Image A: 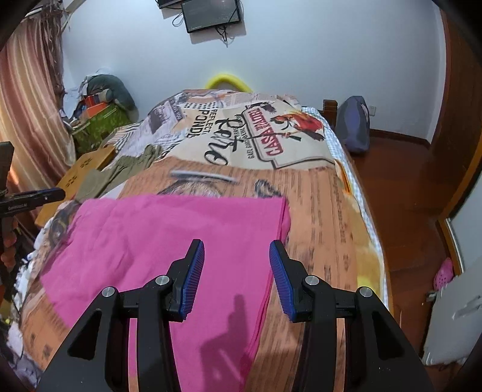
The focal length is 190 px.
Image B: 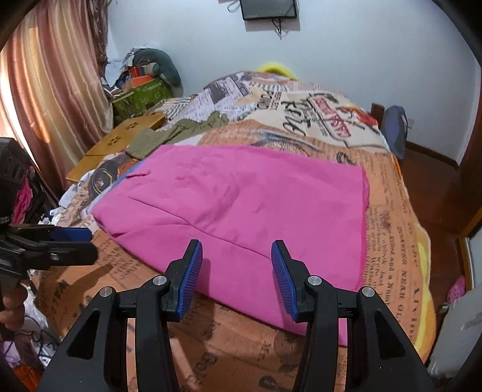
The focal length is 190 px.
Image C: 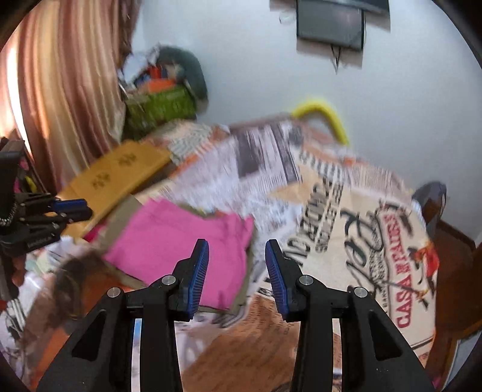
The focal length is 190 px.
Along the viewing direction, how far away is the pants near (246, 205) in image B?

Estimated at 7.9 inches.

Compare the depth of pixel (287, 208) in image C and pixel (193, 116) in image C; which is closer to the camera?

Pixel (287, 208) in image C is closer to the camera.

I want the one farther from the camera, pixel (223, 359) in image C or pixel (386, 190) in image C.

Pixel (386, 190) in image C is farther.

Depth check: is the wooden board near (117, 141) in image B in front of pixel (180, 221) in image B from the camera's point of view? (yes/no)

No.

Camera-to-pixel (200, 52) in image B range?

Roughly 48.4 inches.

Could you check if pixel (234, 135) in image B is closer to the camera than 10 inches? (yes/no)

No.

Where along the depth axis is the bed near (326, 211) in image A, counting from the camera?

10.3 inches or so.

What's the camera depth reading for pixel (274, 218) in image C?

15.0 inches from the camera.

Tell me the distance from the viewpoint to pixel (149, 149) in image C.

About 26.7 inches.

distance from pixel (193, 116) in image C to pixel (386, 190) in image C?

About 61.2 inches apart.

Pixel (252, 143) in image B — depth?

I'd estimate 12.8 inches.

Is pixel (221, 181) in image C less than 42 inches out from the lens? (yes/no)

Yes.

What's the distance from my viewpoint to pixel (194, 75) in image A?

About 48.4 inches from the camera.

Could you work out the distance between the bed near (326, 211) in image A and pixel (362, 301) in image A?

They're about 8.8 inches apart.

